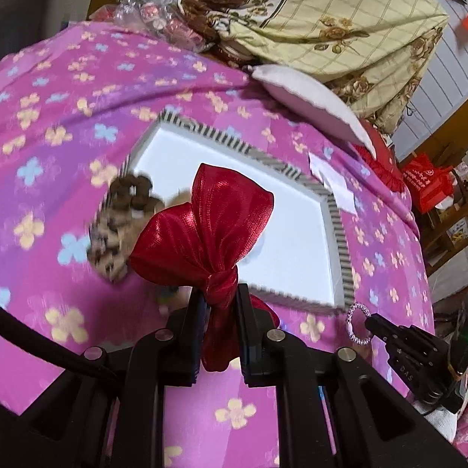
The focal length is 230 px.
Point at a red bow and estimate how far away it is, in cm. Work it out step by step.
Location: (206, 237)
Edge pixels: (132, 250), (238, 274)
Size in pixels = √((238 - 132)² + (274 - 250)²) = 109 px
True size ≈ 5.4 cm
Distance = focal length · true size / size in pixels = 230 · 5.4 / 109 = 11.4 cm
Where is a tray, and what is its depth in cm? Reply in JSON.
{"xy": [297, 242], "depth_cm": 33.8}
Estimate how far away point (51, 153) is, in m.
0.235
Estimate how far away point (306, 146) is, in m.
0.516
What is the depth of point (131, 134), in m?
0.308
